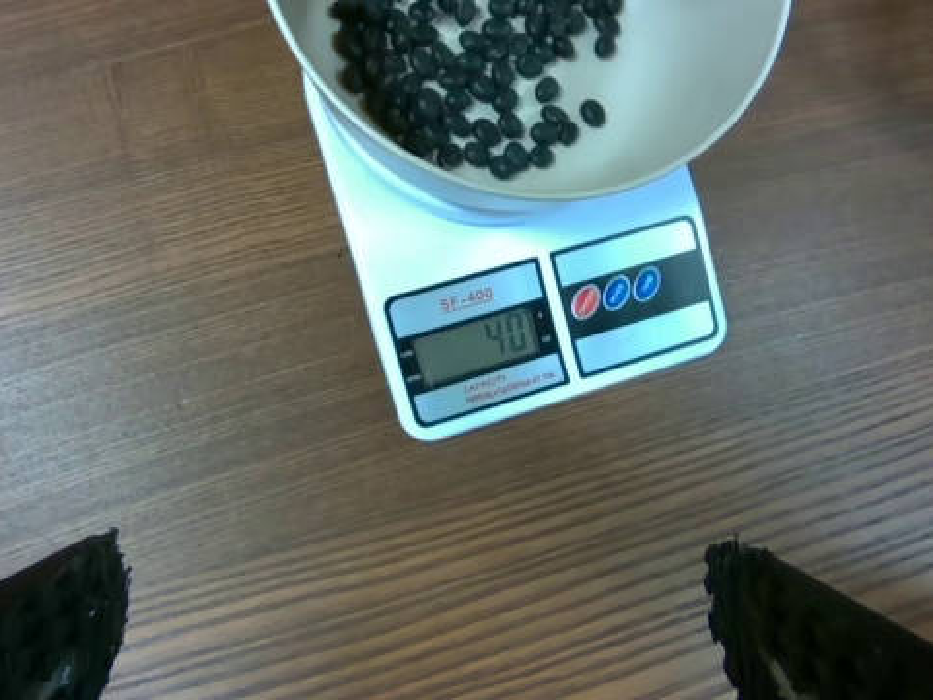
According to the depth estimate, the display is 264 mm from the camera.
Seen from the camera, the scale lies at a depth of 266 mm.
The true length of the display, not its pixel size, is 51 mm.
